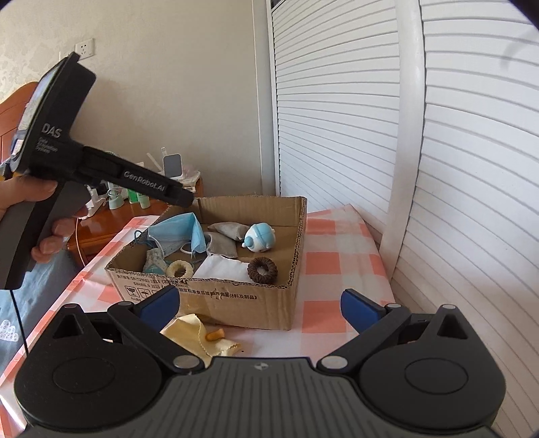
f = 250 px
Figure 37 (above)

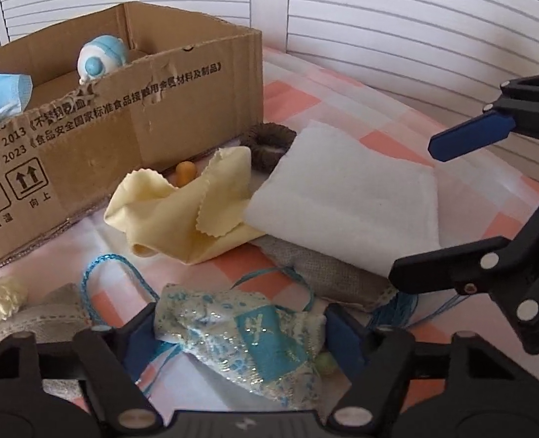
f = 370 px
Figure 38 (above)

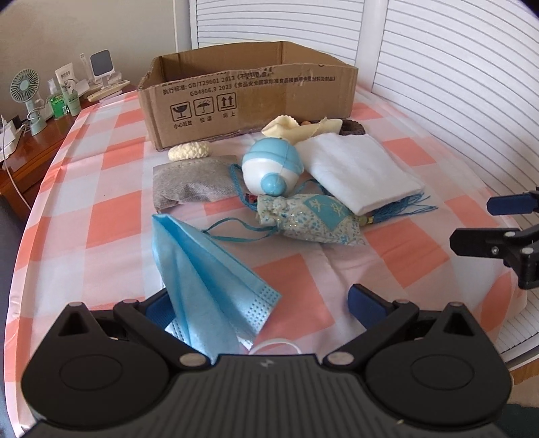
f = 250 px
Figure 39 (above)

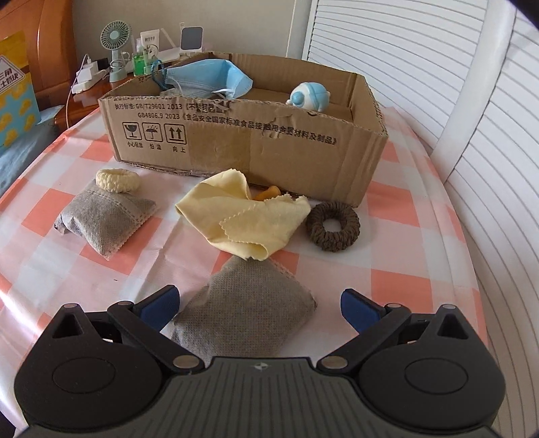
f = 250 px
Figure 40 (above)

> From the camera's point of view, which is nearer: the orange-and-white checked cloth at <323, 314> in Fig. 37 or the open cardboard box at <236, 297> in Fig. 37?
The open cardboard box.
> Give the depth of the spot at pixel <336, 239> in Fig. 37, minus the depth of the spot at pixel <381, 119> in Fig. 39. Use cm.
13.3 centimetres.
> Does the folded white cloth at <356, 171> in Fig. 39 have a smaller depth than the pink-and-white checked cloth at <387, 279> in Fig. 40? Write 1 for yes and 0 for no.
0
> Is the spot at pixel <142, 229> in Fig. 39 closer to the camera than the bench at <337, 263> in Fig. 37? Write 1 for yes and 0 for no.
1
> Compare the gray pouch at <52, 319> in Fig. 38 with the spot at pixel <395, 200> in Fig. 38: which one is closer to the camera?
The gray pouch at <52, 319> in Fig. 38.
